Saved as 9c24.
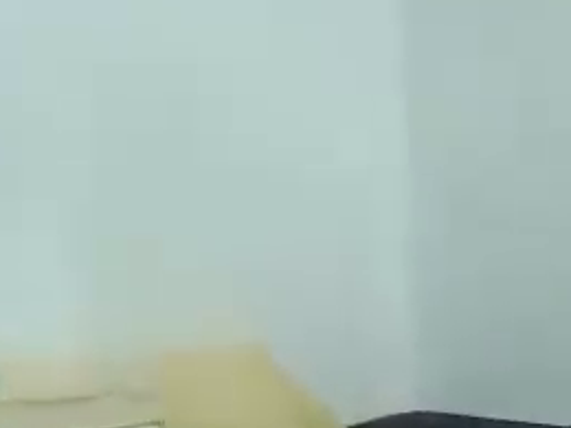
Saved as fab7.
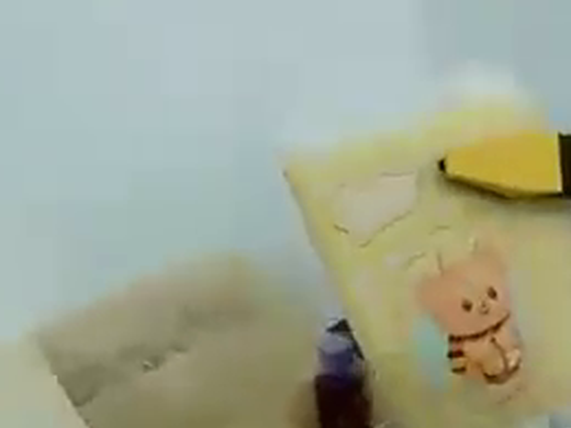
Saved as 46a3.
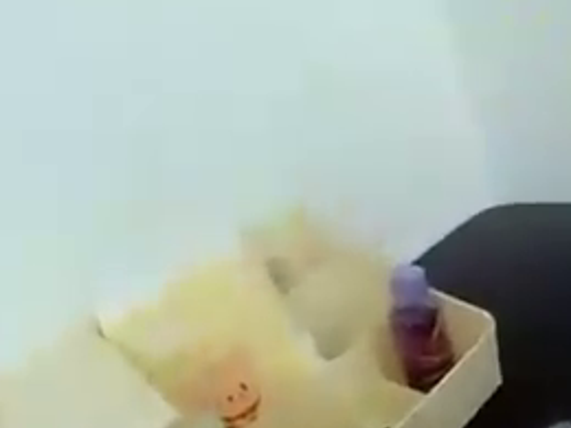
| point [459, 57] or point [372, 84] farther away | point [459, 57] |
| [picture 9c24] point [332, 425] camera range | 446 mm |
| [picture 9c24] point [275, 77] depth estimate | 697 mm |
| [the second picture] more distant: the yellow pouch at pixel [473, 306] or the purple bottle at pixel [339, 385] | the purple bottle |
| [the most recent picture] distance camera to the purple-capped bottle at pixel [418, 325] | 294 mm |
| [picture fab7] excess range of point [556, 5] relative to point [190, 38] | 65 mm |
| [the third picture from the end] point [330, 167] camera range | 744 mm |
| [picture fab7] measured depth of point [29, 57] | 328 mm |
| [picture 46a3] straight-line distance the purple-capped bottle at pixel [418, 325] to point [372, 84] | 348 mm |
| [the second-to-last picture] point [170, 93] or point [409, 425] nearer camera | point [409, 425] |
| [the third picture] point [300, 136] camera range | 487 mm |
